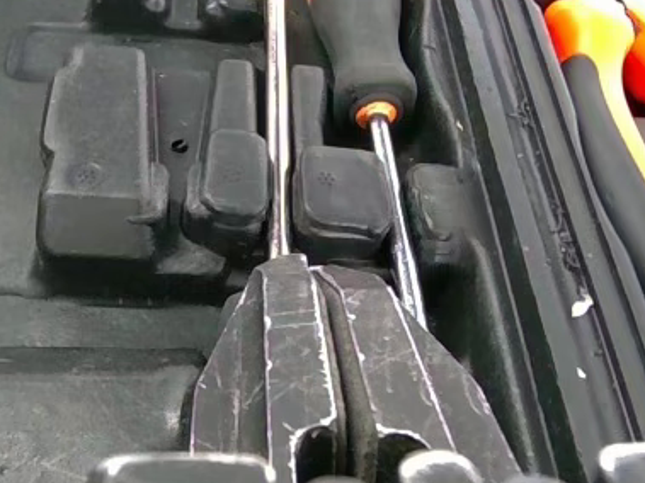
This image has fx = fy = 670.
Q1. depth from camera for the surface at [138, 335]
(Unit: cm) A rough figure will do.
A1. 11 cm

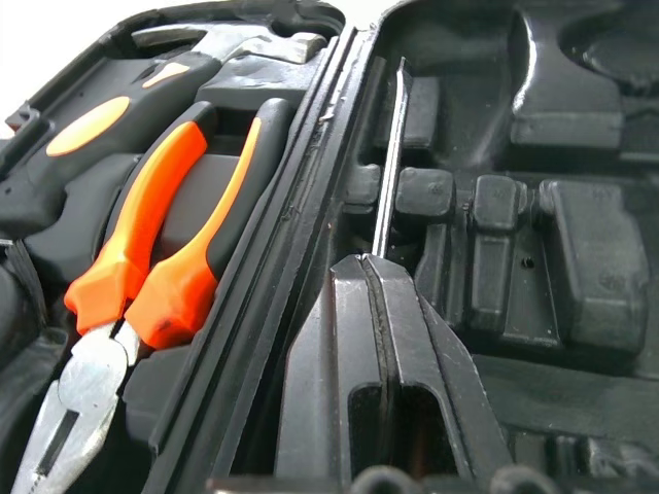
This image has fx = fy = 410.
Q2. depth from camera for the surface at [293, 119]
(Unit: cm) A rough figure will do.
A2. 16 cm

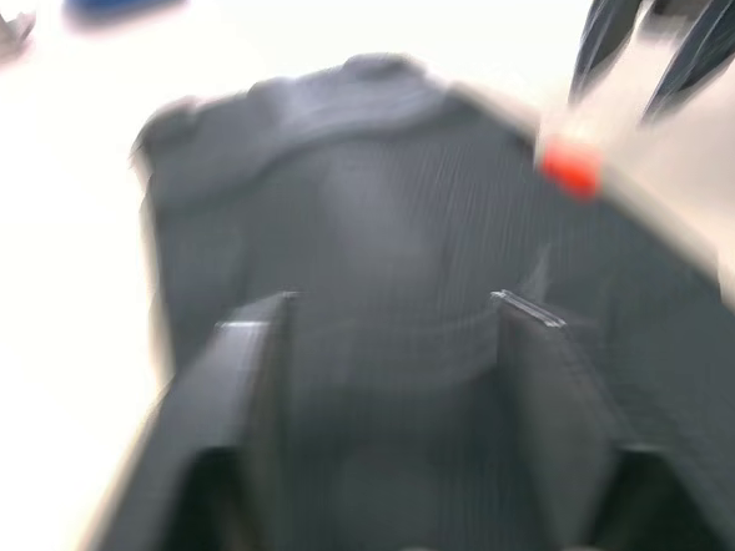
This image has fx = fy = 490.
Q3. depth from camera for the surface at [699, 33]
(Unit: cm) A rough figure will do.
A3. 17 cm

